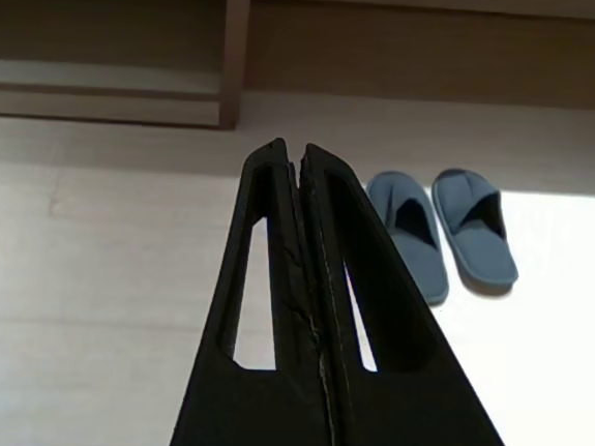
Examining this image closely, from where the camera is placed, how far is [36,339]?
860mm

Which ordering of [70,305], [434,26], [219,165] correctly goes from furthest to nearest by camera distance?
[434,26] → [219,165] → [70,305]

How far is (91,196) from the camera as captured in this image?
106.0 cm

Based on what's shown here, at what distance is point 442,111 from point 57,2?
0.82m

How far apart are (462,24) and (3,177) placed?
1112mm

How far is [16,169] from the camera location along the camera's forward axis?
3.560ft

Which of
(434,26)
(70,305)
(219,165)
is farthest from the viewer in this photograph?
(434,26)

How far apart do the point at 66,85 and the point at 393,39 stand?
0.75 metres

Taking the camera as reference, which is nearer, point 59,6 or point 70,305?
point 70,305

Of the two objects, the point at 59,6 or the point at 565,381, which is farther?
the point at 59,6

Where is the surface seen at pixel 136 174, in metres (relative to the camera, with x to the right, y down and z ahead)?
(-0.273, -0.083, 1.111)

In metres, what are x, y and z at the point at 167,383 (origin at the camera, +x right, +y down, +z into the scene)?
(-0.165, 0.200, 0.843)

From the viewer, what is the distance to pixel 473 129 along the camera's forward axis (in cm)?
131.4

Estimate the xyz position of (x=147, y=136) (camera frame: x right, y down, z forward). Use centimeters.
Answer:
(-27.2, -15.8, 118.8)

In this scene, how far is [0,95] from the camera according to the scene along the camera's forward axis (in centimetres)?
114.5

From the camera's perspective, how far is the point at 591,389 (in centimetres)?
92.3

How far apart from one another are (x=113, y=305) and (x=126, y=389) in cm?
13.4

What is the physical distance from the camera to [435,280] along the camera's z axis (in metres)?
1.01

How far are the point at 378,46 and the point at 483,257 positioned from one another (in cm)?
63.9

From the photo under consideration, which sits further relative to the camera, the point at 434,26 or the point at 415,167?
the point at 434,26

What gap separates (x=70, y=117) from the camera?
3.897 ft

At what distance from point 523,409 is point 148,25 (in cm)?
96.3

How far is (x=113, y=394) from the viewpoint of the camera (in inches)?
32.31
